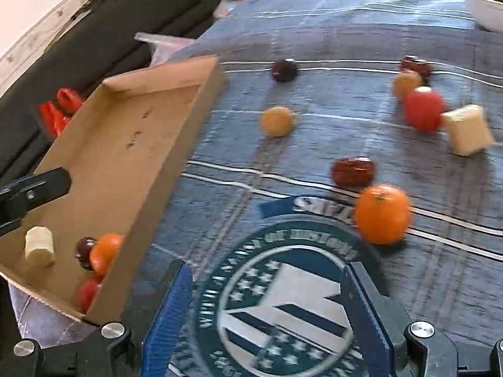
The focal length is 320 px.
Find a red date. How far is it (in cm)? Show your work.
Location: (353, 171)
Endpoints: (330, 172), (375, 172)
Size in pixels = 375 − 330 = 45 px
Actual size ≈ 3.0 cm
Distance = focal length × actual size / size in pixels = 320 × 3.0 / 45 = 21.3 cm
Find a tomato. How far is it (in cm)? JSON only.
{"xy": [422, 108], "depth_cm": 20.2}
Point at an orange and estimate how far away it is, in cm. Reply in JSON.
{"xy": [382, 214], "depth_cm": 16.3}
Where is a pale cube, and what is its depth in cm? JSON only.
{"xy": [467, 129], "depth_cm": 17.3}
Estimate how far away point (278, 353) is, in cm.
16.0
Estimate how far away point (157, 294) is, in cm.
9.5
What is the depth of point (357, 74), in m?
0.285
